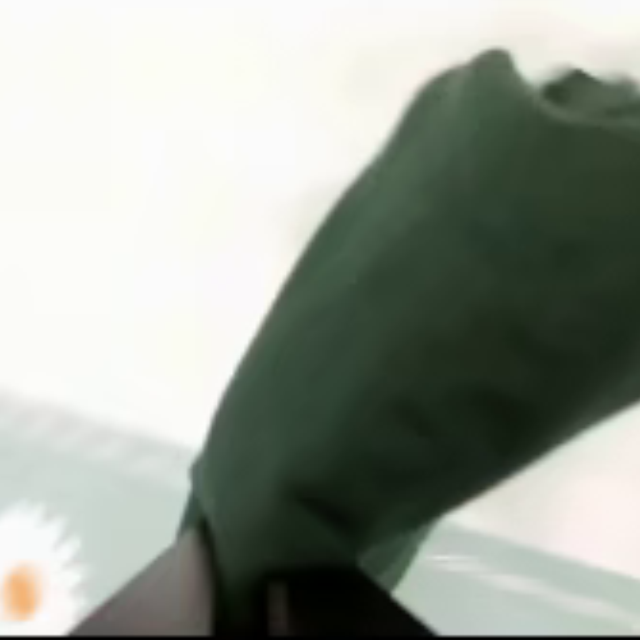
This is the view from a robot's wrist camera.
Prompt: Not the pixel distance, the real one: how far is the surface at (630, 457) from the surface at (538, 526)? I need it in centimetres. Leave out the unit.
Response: 5.5

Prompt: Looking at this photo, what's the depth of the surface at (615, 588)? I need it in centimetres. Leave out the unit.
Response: 42.2

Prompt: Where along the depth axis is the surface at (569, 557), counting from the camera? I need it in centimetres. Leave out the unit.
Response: 43.3

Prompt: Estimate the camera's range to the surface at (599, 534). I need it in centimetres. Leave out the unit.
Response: 42.8

